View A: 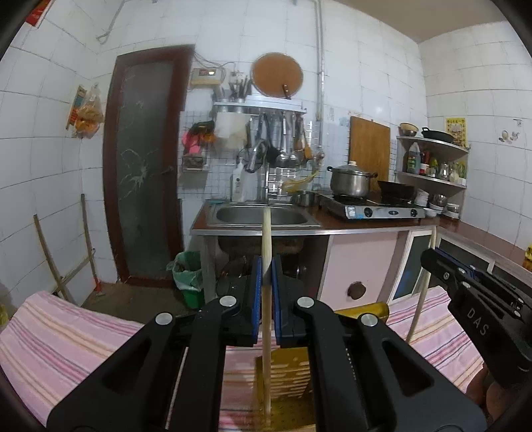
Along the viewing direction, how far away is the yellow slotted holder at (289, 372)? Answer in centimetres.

roughly 15.1 centimeters

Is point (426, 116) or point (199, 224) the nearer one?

point (199, 224)

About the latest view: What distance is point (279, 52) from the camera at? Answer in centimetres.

roughly 115.7 centimeters

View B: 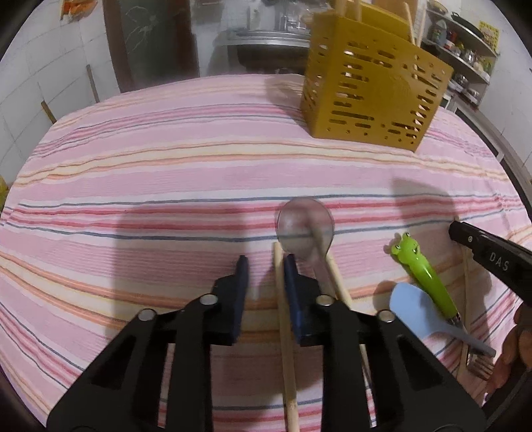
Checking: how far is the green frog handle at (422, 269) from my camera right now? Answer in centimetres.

roughly 10.9 centimeters

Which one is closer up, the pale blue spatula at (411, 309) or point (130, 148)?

the pale blue spatula at (411, 309)

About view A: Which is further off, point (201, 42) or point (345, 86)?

point (345, 86)

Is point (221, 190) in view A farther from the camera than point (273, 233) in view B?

yes

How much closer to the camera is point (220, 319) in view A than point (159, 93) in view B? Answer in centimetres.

18.9 centimeters

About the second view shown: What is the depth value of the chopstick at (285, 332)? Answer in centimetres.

roughly 9.6 centimeters

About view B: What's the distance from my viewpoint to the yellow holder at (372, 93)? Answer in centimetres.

roughly 15.4 centimeters

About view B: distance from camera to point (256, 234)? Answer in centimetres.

roughly 13.2 centimeters

